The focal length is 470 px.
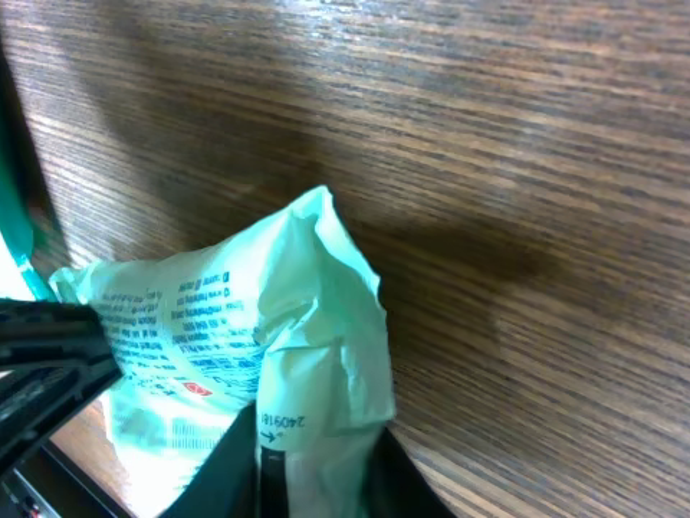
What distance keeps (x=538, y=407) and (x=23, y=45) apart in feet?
0.489

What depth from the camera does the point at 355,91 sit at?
2.88 inches

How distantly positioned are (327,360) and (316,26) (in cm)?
5.2

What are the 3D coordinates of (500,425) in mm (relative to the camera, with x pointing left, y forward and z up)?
(-29, 88, -31)

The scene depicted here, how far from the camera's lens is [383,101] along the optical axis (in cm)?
7.2

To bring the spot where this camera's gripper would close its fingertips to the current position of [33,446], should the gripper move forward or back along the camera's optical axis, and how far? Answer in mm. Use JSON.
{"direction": "forward", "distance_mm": 21}

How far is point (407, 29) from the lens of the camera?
0.065m

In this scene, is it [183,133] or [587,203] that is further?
[183,133]

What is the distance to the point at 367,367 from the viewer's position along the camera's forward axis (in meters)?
0.075

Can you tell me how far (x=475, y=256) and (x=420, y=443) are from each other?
0.049 m

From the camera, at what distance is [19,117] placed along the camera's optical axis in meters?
0.136

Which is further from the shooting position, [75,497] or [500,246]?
[75,497]

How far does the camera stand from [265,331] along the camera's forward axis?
0.077m

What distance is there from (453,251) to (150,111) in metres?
0.074

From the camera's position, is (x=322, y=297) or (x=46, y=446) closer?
(x=322, y=297)

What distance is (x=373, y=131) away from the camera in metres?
0.075

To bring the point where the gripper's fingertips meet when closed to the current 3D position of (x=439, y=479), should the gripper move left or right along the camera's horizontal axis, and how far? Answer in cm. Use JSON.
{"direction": "right", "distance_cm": 2.8}

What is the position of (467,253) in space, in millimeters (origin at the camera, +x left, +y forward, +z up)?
(-19, 76, 1)

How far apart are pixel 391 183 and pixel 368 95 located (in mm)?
14

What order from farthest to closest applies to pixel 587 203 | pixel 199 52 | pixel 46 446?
pixel 46 446, pixel 199 52, pixel 587 203

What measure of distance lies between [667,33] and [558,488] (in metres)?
0.075

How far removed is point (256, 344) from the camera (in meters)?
0.079

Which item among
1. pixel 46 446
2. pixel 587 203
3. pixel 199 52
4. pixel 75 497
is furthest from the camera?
pixel 46 446

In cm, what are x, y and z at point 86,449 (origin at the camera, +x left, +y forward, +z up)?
(15.9, 27.5, -11.8)

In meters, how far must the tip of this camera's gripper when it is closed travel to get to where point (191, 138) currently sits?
0.066

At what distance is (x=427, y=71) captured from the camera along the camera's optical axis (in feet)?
0.216

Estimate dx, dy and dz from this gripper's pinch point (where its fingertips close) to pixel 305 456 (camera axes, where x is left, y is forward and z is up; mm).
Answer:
(-1, -25, 5)
